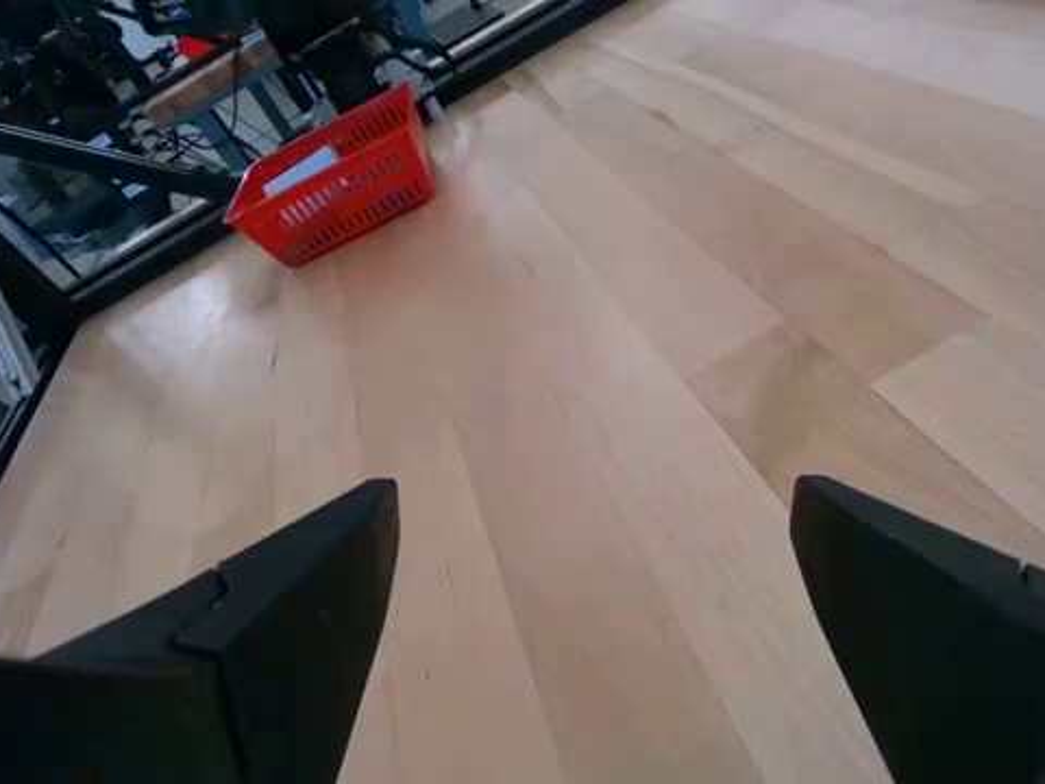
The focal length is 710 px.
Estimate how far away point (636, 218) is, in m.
0.376
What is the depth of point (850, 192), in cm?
31.4
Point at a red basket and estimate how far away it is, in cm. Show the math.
Pixel: (301, 221)
Endpoints: (245, 232), (424, 136)
Size in the image = √((424 - 245)² + (232 - 136)²) = 203 px
Actual size ≈ 14.5 cm
Depth = focal length · actual size / size in the image = 710 · 14.5 / 203 = 50.7 cm
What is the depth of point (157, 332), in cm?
56.7
